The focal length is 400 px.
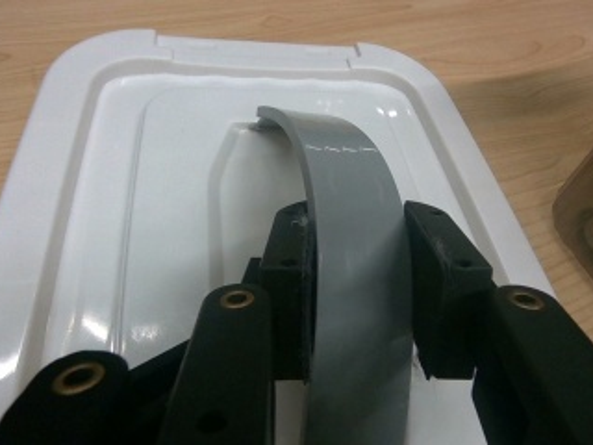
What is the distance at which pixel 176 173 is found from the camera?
0.588 ft

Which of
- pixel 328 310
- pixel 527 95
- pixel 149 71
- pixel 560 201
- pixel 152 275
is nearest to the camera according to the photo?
pixel 328 310

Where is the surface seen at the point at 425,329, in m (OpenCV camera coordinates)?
(0.027, 0.022, 0.081)

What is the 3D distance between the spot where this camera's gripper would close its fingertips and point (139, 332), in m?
0.07

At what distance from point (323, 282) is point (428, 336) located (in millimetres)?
24

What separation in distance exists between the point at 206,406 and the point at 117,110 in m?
0.18

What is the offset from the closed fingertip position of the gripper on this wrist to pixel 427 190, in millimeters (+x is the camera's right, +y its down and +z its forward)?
(47, -23, 80)

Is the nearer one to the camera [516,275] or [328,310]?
[328,310]

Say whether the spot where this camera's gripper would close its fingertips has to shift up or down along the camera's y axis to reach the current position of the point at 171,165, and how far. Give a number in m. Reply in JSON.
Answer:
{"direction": "up", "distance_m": 0.032}

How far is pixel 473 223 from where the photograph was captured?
0.18m

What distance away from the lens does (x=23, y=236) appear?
0.14 m

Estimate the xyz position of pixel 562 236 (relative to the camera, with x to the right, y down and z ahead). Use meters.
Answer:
(0.127, 0.007, 0.184)

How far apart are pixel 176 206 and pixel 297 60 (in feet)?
0.37

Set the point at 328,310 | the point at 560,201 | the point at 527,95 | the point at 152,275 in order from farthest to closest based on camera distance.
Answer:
the point at 527,95
the point at 560,201
the point at 152,275
the point at 328,310

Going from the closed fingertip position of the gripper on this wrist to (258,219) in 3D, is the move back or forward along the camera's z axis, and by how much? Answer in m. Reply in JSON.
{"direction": "forward", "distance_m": 0.059}

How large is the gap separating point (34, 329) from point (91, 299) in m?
0.02

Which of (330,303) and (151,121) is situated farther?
(151,121)

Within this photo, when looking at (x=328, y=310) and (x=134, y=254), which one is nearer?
(x=328, y=310)

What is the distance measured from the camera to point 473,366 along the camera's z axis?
0.255 feet

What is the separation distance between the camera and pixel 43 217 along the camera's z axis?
0.15m

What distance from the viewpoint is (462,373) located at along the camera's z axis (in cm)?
7.8

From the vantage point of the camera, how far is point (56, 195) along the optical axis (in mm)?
156

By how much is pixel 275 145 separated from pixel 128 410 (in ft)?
0.48

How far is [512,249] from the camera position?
0.18 meters

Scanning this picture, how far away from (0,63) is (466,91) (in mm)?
254

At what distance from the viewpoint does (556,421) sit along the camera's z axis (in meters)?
0.05

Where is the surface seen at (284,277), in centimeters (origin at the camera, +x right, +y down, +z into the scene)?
(-0.2, 1.0, 7.6)
